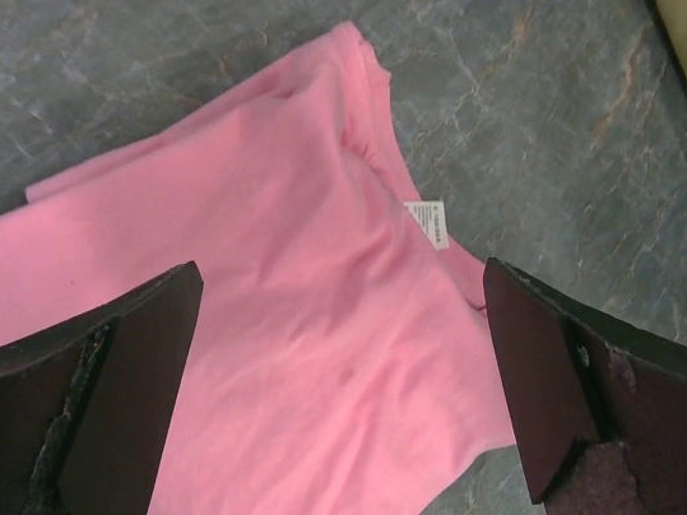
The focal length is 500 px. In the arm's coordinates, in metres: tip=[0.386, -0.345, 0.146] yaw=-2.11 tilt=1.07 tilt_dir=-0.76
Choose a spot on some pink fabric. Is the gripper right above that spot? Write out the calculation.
Pink fabric: pixel (340, 390)
Where the gripper would land: (268, 278)
Error right in the picture ≈ 0.035 m
Error up in the picture ≈ -0.053 m
Picture right, in the arm's axes = (cos(yaw), sin(yaw)) = (cos(-2.11), sin(-2.11)) = (-0.513, -0.858)
Picture up, in the arm's axes = (-sin(yaw), cos(yaw)) = (0.858, -0.513)
Move = error right × picture right + error up × picture up = 0.035 × (-0.513, -0.858) + (-0.053) × (0.858, -0.513) = (-0.063, -0.003) m
New position = tip + move = (0.386, -0.345) + (-0.063, -0.003) = (0.323, -0.348) m
Distance to move = √((-0.063)² + (-0.003)²) = 0.063 m
Lined up (within 0.02 m)? 0.063 ≥ 0.02, so no
